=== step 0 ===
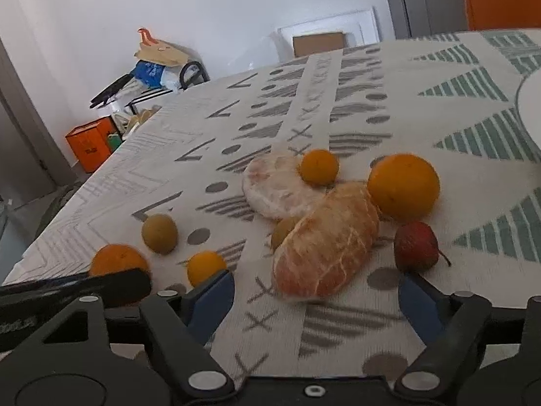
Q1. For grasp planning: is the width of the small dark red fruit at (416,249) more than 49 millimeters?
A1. Nope.

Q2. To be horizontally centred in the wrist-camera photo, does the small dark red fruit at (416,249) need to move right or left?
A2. left

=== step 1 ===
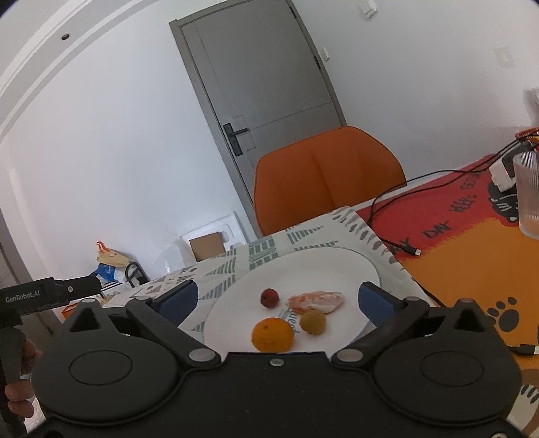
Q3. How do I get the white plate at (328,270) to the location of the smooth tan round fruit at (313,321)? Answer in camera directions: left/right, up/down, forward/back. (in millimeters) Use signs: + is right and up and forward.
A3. -29, -39, -73

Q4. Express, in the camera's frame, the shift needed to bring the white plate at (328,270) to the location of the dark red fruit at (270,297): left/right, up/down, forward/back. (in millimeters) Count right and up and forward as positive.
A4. -73, -33, -6

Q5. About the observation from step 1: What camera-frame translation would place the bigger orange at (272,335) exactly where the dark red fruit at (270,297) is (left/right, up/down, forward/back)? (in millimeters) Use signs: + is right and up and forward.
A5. -4, 15, 80

